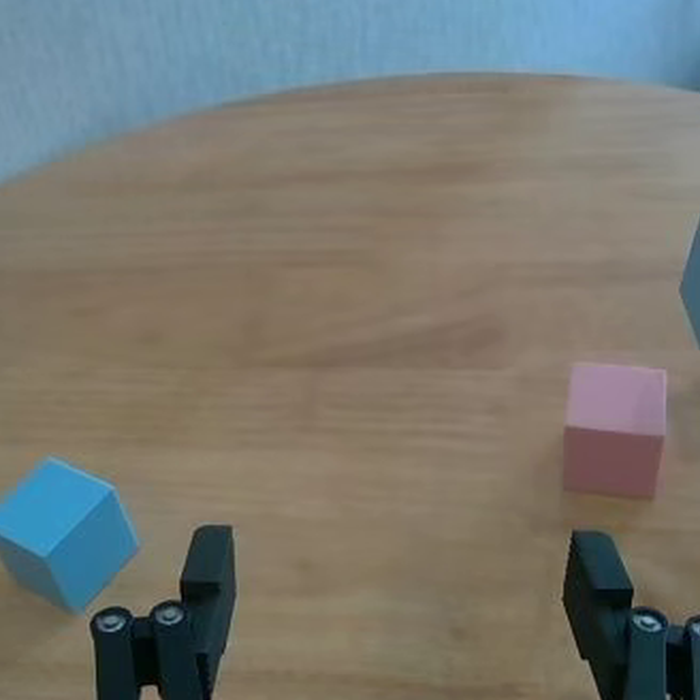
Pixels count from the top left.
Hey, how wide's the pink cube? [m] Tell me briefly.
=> Something like 0.029m.
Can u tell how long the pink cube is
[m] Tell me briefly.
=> Probably 0.042m.
